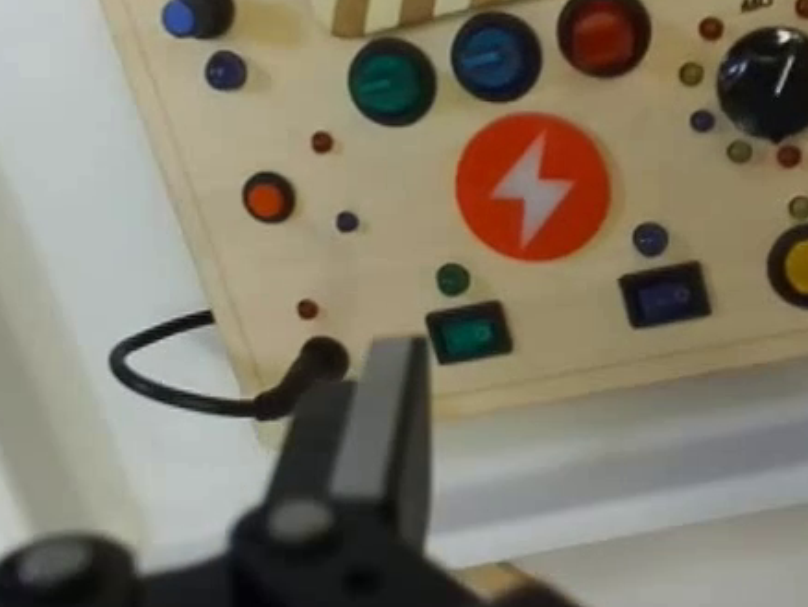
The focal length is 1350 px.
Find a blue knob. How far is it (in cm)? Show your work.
Pixel: (497, 58)
Edges: (451, 58), (541, 58)
Span in the image = 541 − 451 = 90 px
Actual span ≈ 2.2 cm
Distance from the camera = focal length × actual span / span in the image = 1350 × 2.2 / 90 = 33.0 cm
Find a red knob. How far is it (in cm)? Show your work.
Pixel: (604, 32)
Edges: (558, 31), (650, 31)
Span in the image = 650 − 558 = 92 px
Actual span ≈ 2.2 cm
Distance from the camera = focal length × actual span / span in the image = 1350 × 2.2 / 92 = 32.3 cm
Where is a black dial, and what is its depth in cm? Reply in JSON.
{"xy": [775, 85], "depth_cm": 31.3}
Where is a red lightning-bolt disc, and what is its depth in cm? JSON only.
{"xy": [532, 189], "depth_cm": 34.4}
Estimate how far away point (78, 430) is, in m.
0.426
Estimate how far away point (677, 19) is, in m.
0.323
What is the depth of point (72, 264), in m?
0.406
